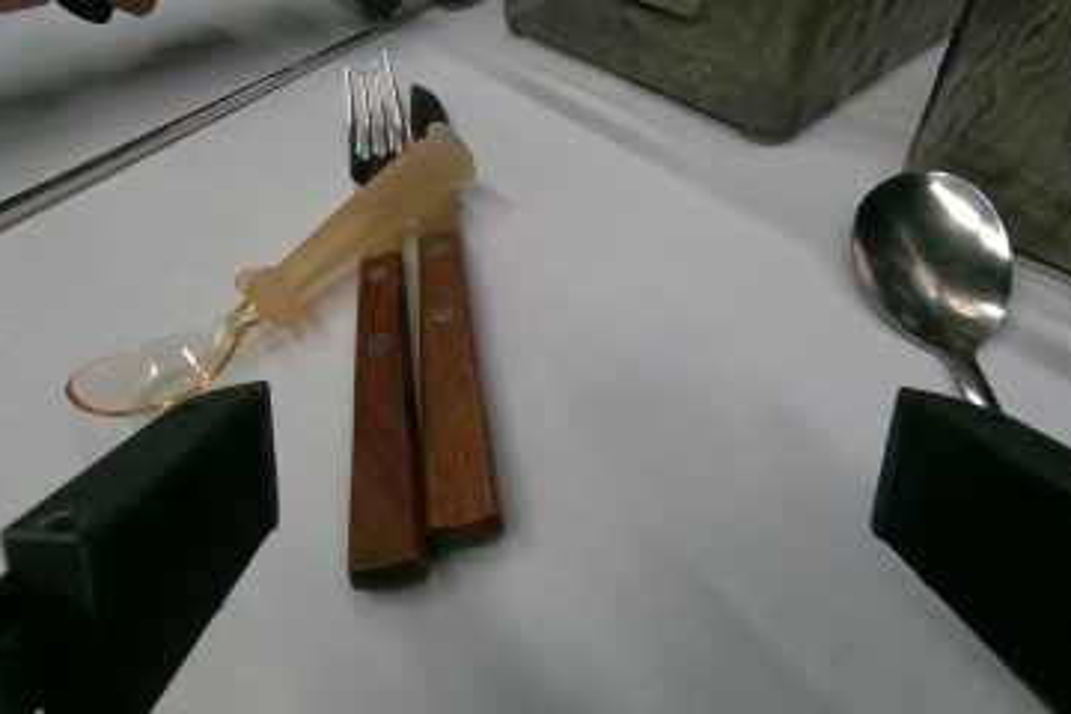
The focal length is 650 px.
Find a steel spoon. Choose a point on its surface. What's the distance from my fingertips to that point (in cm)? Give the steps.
Where the fingertips would meet: at (559, 394), depth ≈ 11.2 cm
Steel spoon: at (935, 260), depth ≈ 15.8 cm
Ahead = object depth - fingertip depth = 15.8 - 11.2 = 4.6 cm
Right of the fingertips ≈ 9.6 cm
Down from the fingertips ≈ -3.0 cm
Total distance = √(ahead² + right² + down²) = √(4.6² + 9.6² + (-3.0)²) = 11.1 cm
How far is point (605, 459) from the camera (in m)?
0.147
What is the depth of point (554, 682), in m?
0.118
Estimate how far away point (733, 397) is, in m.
0.153
